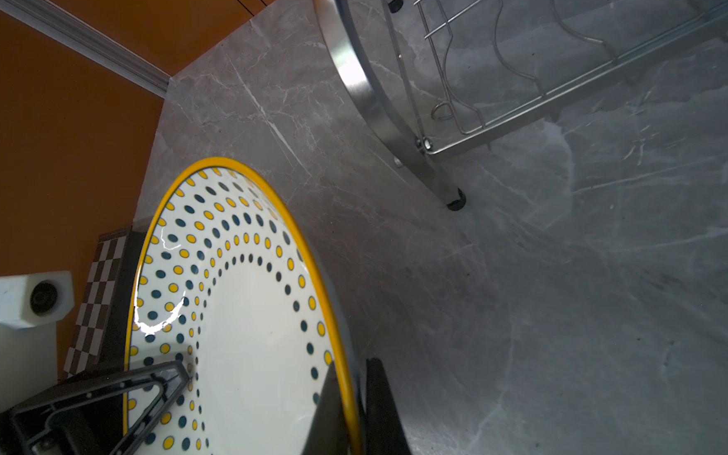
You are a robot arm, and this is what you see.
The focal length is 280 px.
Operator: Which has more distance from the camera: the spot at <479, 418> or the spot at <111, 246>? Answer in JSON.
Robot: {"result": "spot at <111, 246>"}
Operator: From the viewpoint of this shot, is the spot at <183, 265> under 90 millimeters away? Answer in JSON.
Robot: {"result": false}
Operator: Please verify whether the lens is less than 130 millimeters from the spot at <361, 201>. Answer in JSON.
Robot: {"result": false}
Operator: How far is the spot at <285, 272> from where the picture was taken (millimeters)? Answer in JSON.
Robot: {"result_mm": 141}
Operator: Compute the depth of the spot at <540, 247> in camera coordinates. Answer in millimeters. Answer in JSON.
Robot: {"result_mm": 186}
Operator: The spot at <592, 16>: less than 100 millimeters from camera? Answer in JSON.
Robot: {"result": false}
